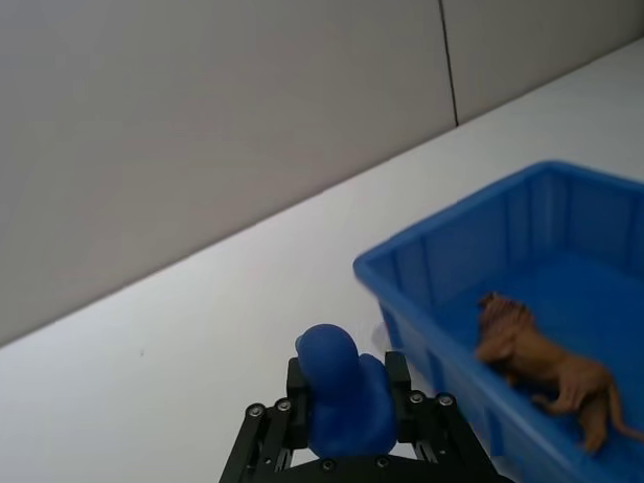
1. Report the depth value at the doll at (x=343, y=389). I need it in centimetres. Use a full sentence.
The doll at (x=343, y=389) sits 15.1 centimeters from the camera.
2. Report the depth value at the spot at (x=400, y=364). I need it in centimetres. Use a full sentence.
The spot at (x=400, y=364) sits 16.5 centimeters from the camera.
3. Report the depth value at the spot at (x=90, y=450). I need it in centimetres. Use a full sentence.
The spot at (x=90, y=450) sits 28.0 centimeters from the camera.
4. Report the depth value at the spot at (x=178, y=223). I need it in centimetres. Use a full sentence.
The spot at (x=178, y=223) sits 46.7 centimeters from the camera.
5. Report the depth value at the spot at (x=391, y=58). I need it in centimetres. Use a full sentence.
The spot at (x=391, y=58) sits 51.5 centimeters from the camera.
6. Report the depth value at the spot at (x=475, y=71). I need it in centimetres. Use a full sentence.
The spot at (x=475, y=71) sits 57.9 centimeters from the camera.
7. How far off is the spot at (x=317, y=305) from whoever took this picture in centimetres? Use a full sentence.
From where the picture was taken, the spot at (x=317, y=305) is about 34.6 centimeters away.
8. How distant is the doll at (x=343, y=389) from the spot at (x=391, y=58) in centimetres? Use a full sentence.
From the spot at (x=391, y=58) to the doll at (x=343, y=389) it is 47.1 centimeters.
